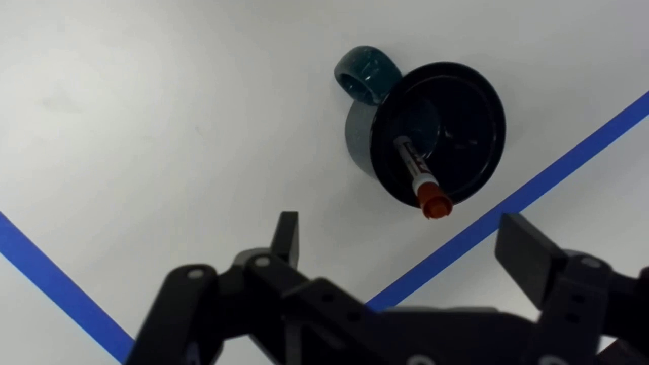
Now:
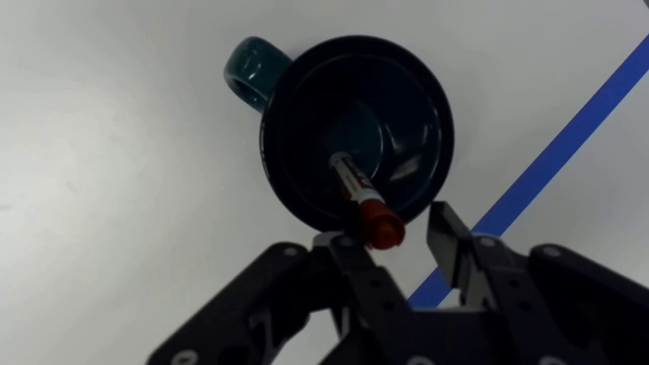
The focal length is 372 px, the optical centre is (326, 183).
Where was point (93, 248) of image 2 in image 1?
[207, 179]
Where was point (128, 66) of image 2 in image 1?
[255, 41]
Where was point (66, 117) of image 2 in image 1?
[202, 75]
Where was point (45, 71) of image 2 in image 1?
[192, 35]
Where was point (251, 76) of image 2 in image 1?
[368, 77]
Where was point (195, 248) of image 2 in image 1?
[280, 192]
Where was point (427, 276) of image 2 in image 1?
[446, 241]
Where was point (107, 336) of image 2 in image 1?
[206, 246]
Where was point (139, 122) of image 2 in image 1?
[255, 87]
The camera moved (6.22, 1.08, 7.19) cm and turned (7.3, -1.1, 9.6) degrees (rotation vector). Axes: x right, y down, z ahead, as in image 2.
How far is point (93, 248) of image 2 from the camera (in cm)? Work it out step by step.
Same point in image 1: (207, 179)
Lens distortion: small
With the camera's turn undone = (207, 179) rotated by (-7.3, 1.1, -9.6) degrees = (219, 246)
Parallax in x = 219 − 93 = 126 px
Pixels from centre = 219 − 326 = -107 px
Depth = (focal length × move right − pixels from centre × move ahead) ÷ parallax = (372 × 6.22 − (-107) × 7.19) ÷ 126 = (2313.84 − (-769.33)) ÷ 126 = 3083.17 ÷ 126 = 24.5 cm
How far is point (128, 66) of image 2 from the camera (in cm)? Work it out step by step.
Same point in image 1: (255, 41)
Lens distortion: small
With the camera's turn undone = (255, 41) rotated by (-7.3, 1.1, -9.6) degrees = (247, 106)
Parallax in x = 247 − 128 = 119 px
Pixels from centre = 247 − 326 = -79 px
Depth = (focal length × move right − pixels from centre × move ahead) ÷ parallax = (372 × 6.22 − (-79) × 7.19) ÷ 119 = (2313.84 − (-568.01)) ÷ 119 = 2881.85 ÷ 119 = 24.2 cm
